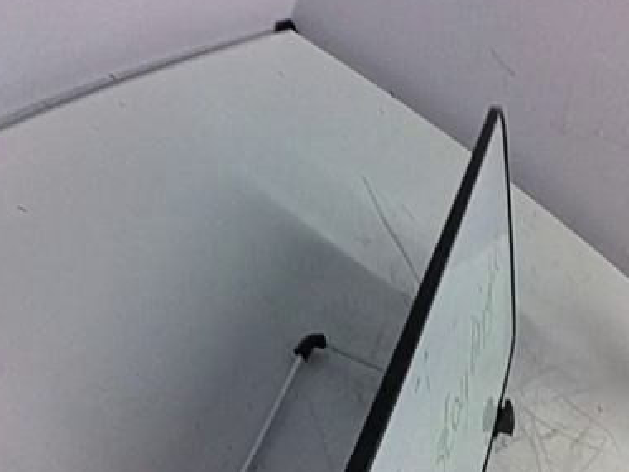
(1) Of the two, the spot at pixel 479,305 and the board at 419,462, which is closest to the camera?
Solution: the board at 419,462
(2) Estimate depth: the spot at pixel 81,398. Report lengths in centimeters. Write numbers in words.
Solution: thirty-three centimetres
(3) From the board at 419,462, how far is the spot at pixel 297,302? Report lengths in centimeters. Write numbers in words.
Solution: twenty-four centimetres
